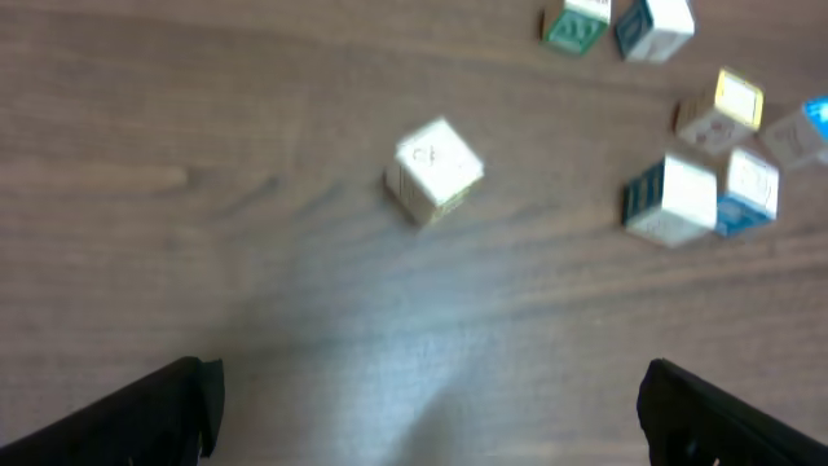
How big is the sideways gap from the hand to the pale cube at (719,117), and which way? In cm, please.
right 17.8 centimetres

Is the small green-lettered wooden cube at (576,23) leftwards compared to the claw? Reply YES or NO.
NO

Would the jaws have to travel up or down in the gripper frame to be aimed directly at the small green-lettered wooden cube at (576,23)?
up

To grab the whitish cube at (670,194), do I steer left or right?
right

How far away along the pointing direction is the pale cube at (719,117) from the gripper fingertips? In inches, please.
7.0 inches

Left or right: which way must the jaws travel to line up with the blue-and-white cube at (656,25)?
right

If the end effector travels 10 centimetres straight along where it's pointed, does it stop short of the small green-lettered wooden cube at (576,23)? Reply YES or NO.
YES

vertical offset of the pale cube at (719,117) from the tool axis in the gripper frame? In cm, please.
up 2.7 centimetres

